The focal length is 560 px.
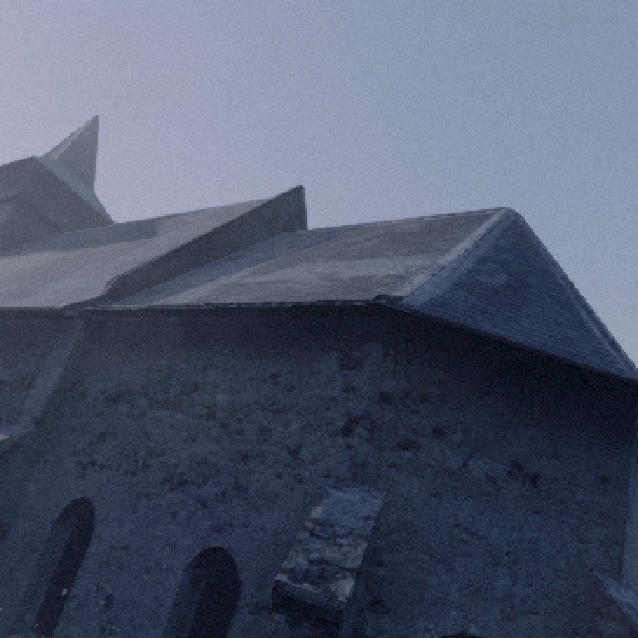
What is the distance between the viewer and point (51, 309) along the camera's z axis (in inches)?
395

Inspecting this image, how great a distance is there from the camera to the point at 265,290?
9070 millimetres

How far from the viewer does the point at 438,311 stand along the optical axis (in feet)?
23.8

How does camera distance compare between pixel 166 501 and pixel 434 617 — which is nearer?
pixel 434 617

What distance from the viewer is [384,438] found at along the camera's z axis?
650 centimetres

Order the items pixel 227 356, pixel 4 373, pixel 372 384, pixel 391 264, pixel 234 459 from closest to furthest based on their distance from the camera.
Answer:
pixel 372 384 → pixel 234 459 → pixel 227 356 → pixel 391 264 → pixel 4 373

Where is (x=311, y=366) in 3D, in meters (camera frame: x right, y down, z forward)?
(-0.11, 0.65, 7.33)

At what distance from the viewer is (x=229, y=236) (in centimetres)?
1331

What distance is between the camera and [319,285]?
8680 millimetres

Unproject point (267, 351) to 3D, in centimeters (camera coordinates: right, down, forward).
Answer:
(-73, 48, 786)

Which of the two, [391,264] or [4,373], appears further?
[4,373]

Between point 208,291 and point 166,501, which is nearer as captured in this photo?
point 166,501

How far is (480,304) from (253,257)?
5.96 m

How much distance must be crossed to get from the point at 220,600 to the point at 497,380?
4339mm

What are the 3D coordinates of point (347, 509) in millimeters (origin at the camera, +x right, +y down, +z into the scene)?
(304, 2052, 5846)

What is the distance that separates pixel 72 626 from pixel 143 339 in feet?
14.6

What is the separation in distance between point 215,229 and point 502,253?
257 inches

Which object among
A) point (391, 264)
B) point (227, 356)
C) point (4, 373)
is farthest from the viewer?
point (4, 373)

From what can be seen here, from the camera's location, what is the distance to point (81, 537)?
321 inches

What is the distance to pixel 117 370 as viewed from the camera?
370 inches

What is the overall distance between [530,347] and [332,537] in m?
3.11

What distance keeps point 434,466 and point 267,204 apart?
969 centimetres

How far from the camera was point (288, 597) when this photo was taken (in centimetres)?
482
